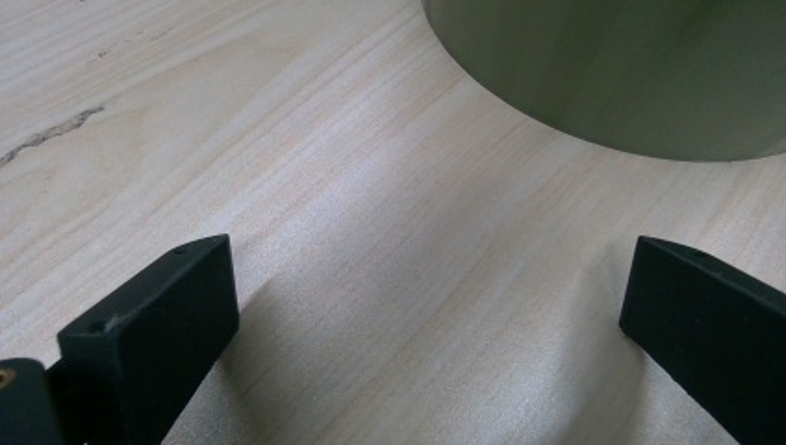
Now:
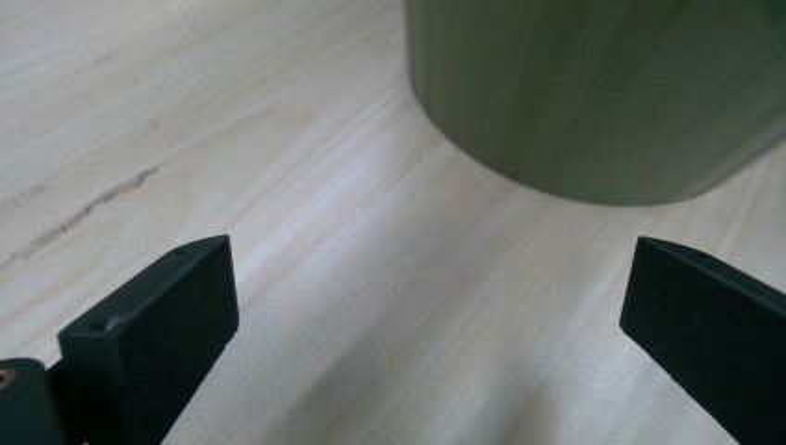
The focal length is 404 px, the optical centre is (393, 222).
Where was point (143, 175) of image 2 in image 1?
[85, 113]
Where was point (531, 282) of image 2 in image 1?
[579, 255]
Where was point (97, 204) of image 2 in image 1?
[23, 149]
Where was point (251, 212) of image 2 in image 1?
[219, 161]
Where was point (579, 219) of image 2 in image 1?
[639, 176]
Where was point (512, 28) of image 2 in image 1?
out of view
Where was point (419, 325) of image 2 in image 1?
[434, 308]
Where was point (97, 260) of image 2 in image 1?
[18, 218]
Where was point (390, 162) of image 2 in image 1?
[397, 101]
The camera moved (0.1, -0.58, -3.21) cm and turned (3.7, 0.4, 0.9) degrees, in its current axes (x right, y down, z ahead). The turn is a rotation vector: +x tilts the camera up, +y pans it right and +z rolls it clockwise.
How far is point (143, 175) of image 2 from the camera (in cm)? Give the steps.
Same point in image 1: (85, 113)
Lens distortion: small
With the camera's turn undone = (85, 113) rotated by (-3.7, -0.4, -0.9) degrees = (84, 145)
Parallax in x = 84 - 143 = -59 px
Pixels from centre = 84 - 393 = -309 px
Depth = (focal length × move right - pixels from centre × move ahead) / parallax = (404 × 0.1 - (-309) × (-3.21)) / (-59) = (40.4 - 991.89) / (-59) = -951.49 / (-59) = 16.1 cm
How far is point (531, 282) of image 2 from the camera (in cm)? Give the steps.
Same point in image 1: (579, 255)
Lens distortion: small
With the camera's turn undone = (579, 255) rotated by (-3.7, -0.4, -0.9) degrees = (578, 278)
Parallax in x = 578 - 531 = 47 px
Pixels from centre = 578 - 393 = 185 px
Depth = (focal length × move right - pixels from centre × move ahead) / parallax = (404 × 0.1 - 185 × (-3.21)) / 47 = (40.4 - (-593.85)) / 47 = 634.25 / 47 = 13.5 cm
